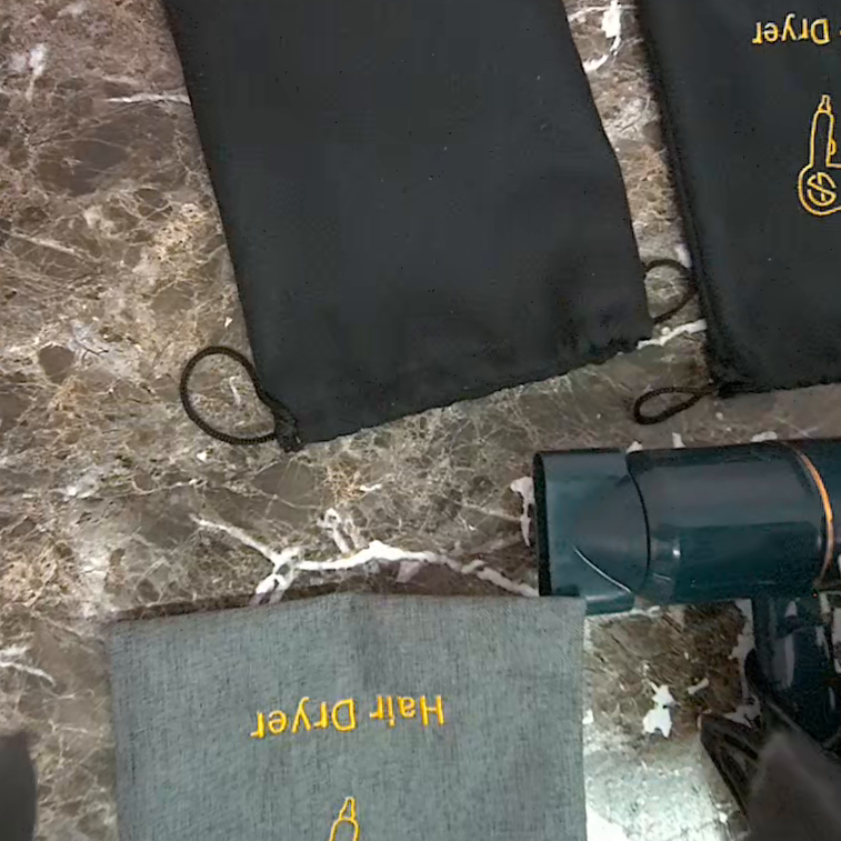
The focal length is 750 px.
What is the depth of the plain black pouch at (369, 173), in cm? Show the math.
Actual span ≈ 20.0 cm
Edge pixels: (217, 198), (604, 137)
Span in the image = √((604 − 217)² + (198 − 137)²) = 392 px
Distance = focal length × actual span ÷ span in the image = 750 × 20.0 ÷ 392 = 38.3 cm
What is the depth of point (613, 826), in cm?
35.6
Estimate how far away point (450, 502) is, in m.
0.366
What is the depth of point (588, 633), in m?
0.366
